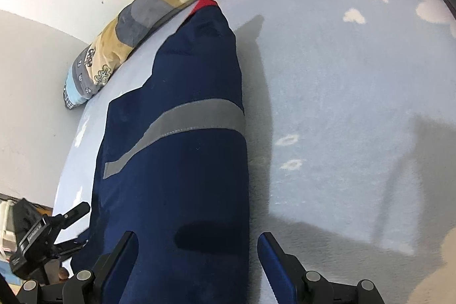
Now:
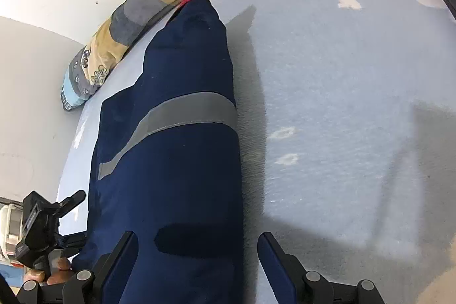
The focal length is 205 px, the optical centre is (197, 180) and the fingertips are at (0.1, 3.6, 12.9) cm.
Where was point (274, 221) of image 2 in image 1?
[278, 222]
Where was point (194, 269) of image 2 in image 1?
[199, 265]
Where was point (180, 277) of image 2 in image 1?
[185, 273]
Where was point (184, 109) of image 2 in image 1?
[196, 114]
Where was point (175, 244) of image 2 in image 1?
[180, 242]
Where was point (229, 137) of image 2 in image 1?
[238, 143]
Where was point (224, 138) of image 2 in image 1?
[234, 143]
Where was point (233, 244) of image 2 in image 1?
[238, 242]
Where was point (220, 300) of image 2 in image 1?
[226, 295]
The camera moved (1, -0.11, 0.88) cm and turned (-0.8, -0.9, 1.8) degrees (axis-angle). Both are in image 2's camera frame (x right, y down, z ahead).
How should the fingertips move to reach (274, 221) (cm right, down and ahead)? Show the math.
In image 1: (278, 222)
Lens distortion: small
With the camera's turn undone = (278, 222) rotated by (0.8, 0.9, -1.8) degrees = (283, 217)
Parallax in x = 283 - 274 = 9 px, too small to triangulate
Depth ≈ 12.8 cm
Right of the camera ≈ 5.1 cm
Down from the camera ≈ 2.8 cm
From the fingertips = (right, down, depth) - fingertips = (5.1, 2.8, 12.8) - (0.1, 3.6, 12.9) = (5.0, -0.8, -0.1) cm
Between the fingers? maybe
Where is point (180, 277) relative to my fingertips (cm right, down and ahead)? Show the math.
In image 1: (185, 273)
Lens distortion: too large to triangulate
Depth ≈ 11.6 cm
Right of the camera ≈ -1.1 cm
Down from the camera ≈ 6.0 cm
From the fingertips = (right, down, depth) - fingertips = (-1.1, 6.0, 11.6) - (0.1, 3.6, 12.9) = (-1.2, 2.4, -1.3) cm
Between the fingers? no
